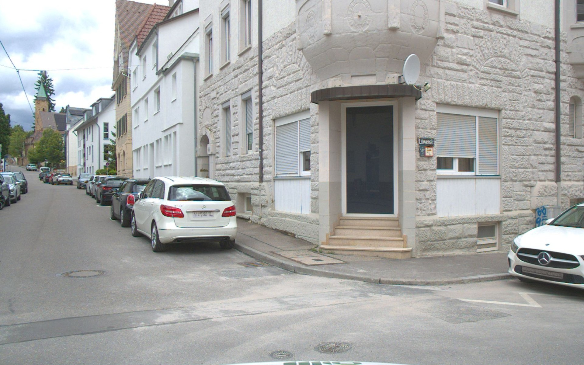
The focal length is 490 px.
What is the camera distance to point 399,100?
10617 millimetres

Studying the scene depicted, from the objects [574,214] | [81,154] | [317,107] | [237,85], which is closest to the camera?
[574,214]

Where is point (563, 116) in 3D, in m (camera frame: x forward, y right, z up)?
(13.11, 7.12, 1.62)

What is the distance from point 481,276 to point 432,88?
3.43 metres

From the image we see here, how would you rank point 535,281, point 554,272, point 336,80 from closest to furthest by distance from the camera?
point 554,272 → point 535,281 → point 336,80

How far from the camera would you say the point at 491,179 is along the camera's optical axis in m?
11.7

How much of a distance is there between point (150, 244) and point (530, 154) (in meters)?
9.62

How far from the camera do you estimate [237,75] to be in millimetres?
16286

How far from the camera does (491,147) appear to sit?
11.8 m

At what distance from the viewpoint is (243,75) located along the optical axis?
15837mm

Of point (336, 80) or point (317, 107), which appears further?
point (317, 107)

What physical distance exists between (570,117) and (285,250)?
872 cm

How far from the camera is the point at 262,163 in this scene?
14.2 metres

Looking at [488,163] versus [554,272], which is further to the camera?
[488,163]

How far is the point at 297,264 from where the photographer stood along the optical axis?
29.0 feet

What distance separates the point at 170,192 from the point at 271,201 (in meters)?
3.91

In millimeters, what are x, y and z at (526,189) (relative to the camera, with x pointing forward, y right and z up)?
(12341, 5783, -249)

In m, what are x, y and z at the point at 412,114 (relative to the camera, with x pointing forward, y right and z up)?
(10.06, 2.38, 1.28)

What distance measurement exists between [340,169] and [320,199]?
32.9 inches

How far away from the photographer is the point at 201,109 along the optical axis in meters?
24.1

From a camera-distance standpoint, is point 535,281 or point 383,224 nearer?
point 535,281

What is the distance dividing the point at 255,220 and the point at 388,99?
576 centimetres

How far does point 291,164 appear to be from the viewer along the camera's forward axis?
12826 mm
